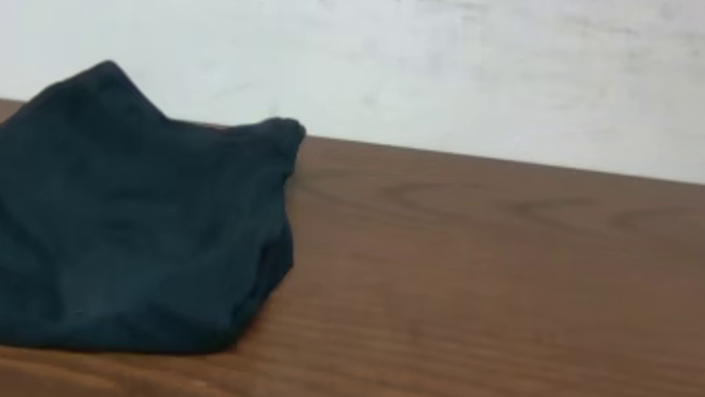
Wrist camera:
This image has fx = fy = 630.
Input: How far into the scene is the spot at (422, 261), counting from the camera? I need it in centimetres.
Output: About 45.3 cm.
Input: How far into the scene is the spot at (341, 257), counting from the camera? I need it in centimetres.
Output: About 44.3 cm.
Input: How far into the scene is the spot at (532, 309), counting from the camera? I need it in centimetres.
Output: About 41.9 cm.
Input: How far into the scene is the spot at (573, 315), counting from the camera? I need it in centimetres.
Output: About 42.1 cm.
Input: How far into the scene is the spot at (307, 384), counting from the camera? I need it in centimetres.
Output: About 33.1 cm.
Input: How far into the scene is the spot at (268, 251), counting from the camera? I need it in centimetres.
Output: About 37.7 cm.
